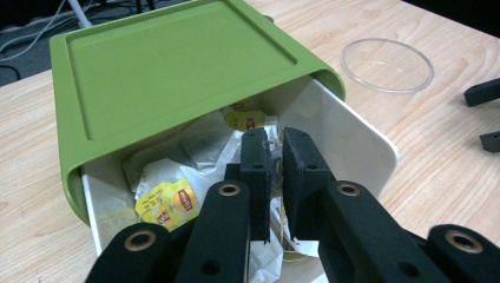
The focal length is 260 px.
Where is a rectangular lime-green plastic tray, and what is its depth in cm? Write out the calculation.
Position in the image: (150, 68)
Edge pixels: (60, 135), (278, 29)
Size in the image = sqrt((278 - 60)^2 + (135 - 29)^2) = 242 px
Actual size: about 13.8 cm
Distance from the camera = focal length * actual size / size in the image = 260 * 13.8 / 242 = 14.8 cm
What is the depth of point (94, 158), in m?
0.11
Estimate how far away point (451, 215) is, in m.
0.22
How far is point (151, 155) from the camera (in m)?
0.19
